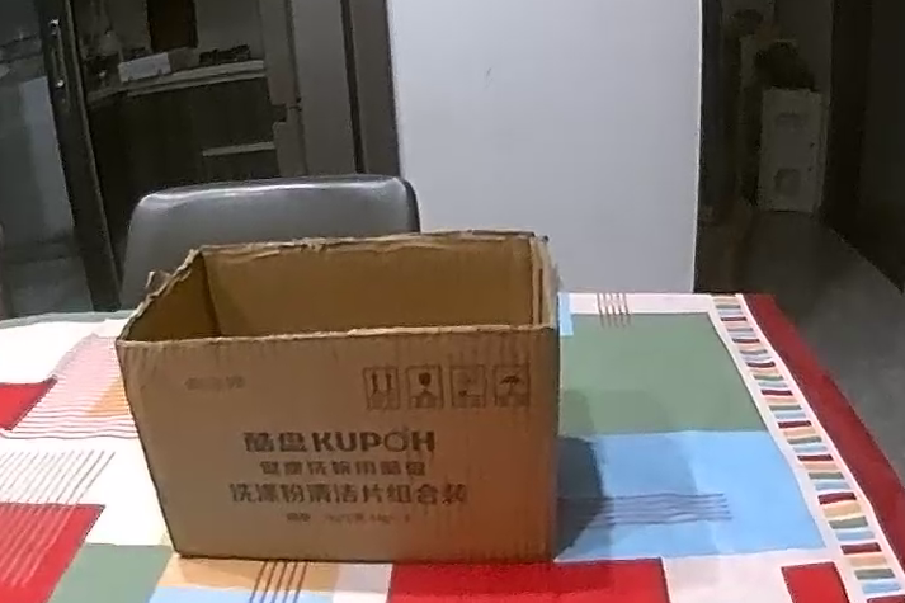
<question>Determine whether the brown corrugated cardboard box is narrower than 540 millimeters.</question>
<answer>yes</answer>
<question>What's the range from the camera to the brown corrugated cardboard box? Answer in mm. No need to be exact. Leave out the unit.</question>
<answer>393</answer>
